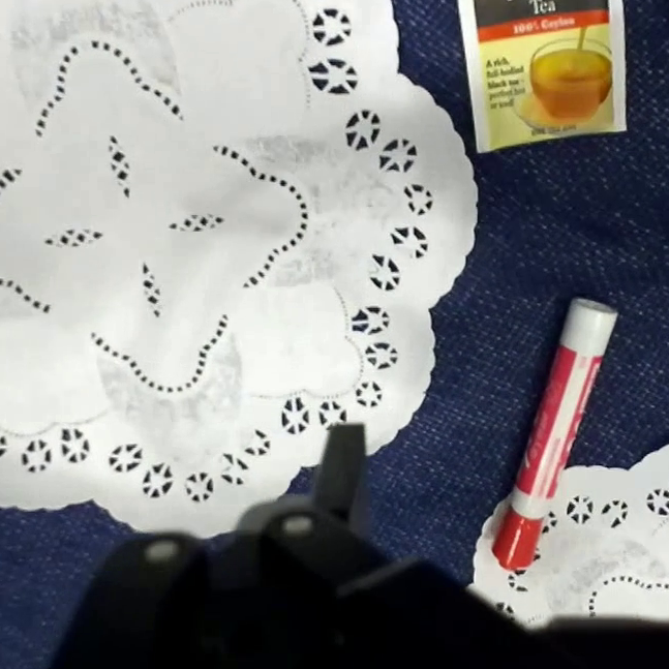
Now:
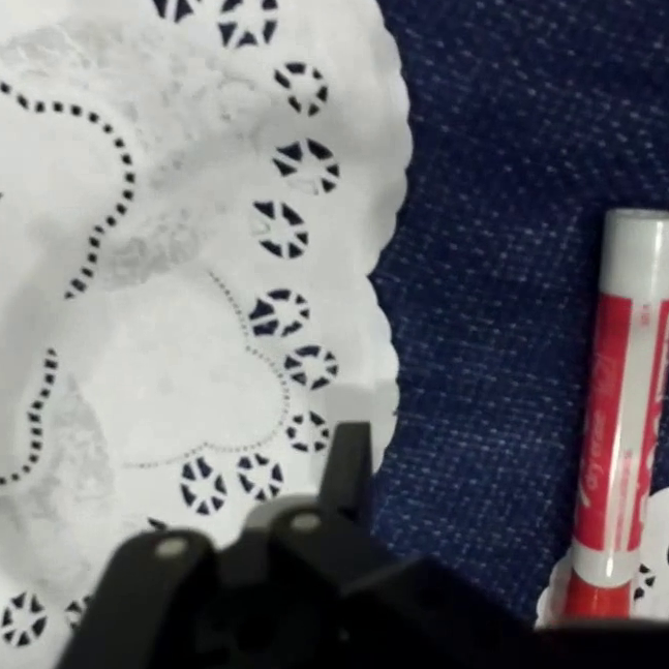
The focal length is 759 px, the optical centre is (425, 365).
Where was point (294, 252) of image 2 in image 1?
[388, 287]
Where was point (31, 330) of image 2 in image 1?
[216, 301]
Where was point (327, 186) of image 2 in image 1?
[418, 254]
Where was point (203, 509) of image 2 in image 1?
[291, 430]
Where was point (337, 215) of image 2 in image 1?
[419, 272]
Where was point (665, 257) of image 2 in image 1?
[600, 332]
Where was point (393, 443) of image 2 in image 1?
[418, 410]
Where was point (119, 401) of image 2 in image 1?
[259, 354]
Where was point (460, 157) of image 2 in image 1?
[496, 252]
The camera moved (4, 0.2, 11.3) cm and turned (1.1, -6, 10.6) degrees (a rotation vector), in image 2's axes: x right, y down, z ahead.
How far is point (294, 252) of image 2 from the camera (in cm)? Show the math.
In image 1: (388, 287)
Lens distortion: small
Corrected for the turn = (388, 287) rotated by (-1.1, 6, -10.6) degrees = (455, 302)
Shift in x = 455 - 294 = 161 px
Pixels from centre = 455 - 425 = 30 px
Depth = (focal length · move right - pixels from centre · move ahead) / shift = (759 · 4 - 30 · 11.3) / 161 = (3036 - 339) / 161 = 2697 / 161 = 16.8 cm
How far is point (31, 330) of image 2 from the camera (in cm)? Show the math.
In image 1: (216, 301)
Lens distortion: small
Corrected for the turn = (216, 301) rotated by (-1.1, 6, -10.6) degrees = (293, 348)
Shift in x = 293 - 31 = 262 px
Pixels from centre = 293 - 425 = -132 px
Depth = (focal length · move right - pixels from centre · move ahead) / shift = (759 · 4 - (-132) · 11.3) / 262 = (3036 - (-1491.6)) / 262 = 4527.6 / 262 = 17.3 cm
